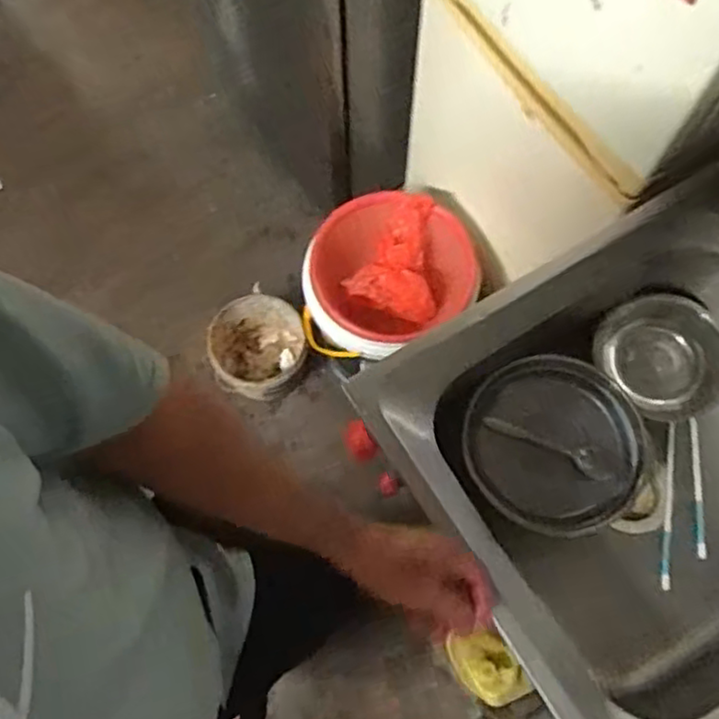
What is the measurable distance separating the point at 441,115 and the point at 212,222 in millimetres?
807

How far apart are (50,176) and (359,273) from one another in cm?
125.2

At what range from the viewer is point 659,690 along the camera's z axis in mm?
740

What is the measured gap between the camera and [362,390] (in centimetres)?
73.6

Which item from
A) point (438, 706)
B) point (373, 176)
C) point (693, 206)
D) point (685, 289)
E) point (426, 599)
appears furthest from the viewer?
point (373, 176)

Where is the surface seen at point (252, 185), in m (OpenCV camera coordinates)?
(-0.304, -0.492, 1.897)

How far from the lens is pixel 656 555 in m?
0.834

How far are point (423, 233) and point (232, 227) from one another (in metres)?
0.702

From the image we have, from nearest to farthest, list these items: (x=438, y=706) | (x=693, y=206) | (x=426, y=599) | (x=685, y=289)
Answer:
(x=426, y=599) → (x=693, y=206) → (x=685, y=289) → (x=438, y=706)

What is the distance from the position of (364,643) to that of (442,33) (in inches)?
45.96

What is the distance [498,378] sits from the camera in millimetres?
836

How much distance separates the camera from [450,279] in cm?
137.9

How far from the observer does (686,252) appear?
83.2 cm

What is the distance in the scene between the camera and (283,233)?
1.791 meters

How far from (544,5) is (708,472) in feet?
2.066

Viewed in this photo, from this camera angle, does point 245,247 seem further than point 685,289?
Yes

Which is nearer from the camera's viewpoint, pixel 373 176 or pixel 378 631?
pixel 378 631

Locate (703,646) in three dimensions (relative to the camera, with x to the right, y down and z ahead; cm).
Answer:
(38.9, 32.6, 76.8)

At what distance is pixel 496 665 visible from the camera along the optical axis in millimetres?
1103

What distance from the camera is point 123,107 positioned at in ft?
6.621

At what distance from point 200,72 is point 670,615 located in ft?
6.064

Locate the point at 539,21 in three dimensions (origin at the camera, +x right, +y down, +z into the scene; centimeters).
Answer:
(23.2, -43.7, 88.5)

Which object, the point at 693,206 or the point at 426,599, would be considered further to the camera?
the point at 693,206
